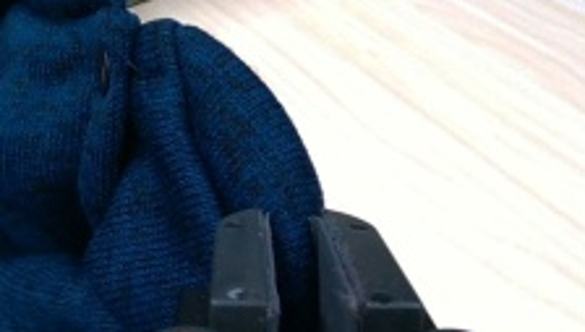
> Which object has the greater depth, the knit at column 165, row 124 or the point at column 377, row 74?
The point at column 377, row 74
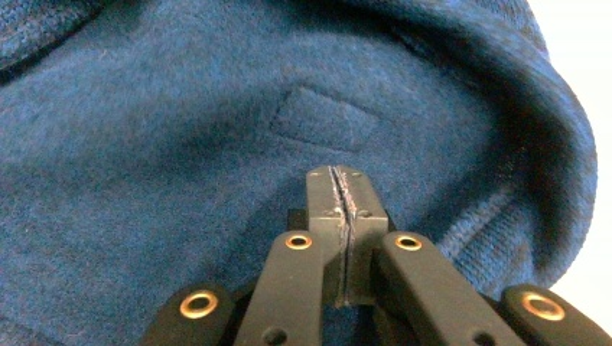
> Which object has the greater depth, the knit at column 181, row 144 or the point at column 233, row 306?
The knit at column 181, row 144
